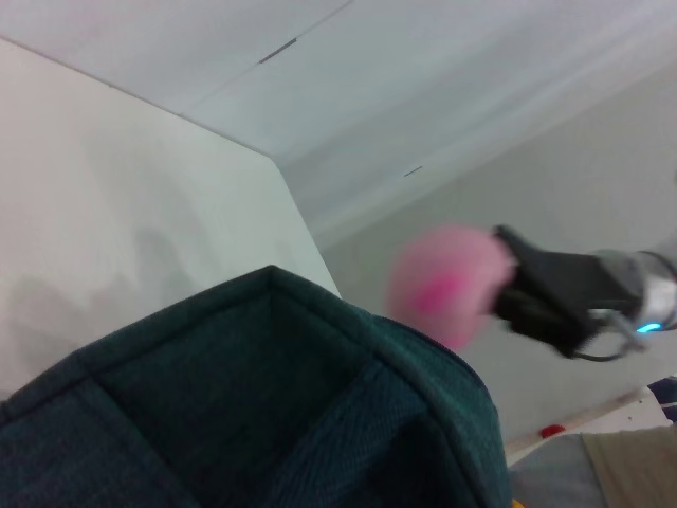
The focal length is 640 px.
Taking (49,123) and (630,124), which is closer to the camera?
(49,123)

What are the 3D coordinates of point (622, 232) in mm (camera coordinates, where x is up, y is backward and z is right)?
(59, -1550, 693)

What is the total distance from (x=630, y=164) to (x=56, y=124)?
1.40 m

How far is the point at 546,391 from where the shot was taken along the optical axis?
1.63 meters

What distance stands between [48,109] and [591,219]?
1.37 metres

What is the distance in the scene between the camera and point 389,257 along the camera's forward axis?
1659 mm

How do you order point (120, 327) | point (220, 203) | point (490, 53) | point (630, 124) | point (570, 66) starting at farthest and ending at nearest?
point (630, 124) → point (570, 66) → point (490, 53) → point (220, 203) → point (120, 327)

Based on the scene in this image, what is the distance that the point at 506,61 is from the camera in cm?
93.9

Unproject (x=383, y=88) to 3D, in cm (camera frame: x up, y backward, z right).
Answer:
(21.7, -83.0, 6.7)

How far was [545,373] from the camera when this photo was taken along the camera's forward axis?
162.6cm

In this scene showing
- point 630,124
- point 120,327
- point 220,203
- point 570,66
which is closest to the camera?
point 120,327

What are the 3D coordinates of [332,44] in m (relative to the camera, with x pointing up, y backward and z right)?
(0.217, -0.664, 0.001)

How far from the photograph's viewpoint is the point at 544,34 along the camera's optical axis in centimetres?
89.7

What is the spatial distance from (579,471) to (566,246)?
779mm

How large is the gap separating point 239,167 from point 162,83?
185mm

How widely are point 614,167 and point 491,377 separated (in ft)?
1.94

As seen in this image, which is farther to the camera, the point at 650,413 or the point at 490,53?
the point at 650,413

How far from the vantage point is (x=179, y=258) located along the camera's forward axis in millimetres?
537

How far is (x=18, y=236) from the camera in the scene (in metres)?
0.38

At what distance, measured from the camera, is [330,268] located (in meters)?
1.69

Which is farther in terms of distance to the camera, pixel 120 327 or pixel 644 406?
pixel 644 406

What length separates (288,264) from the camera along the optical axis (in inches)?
30.19

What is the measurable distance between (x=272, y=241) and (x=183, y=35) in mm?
277
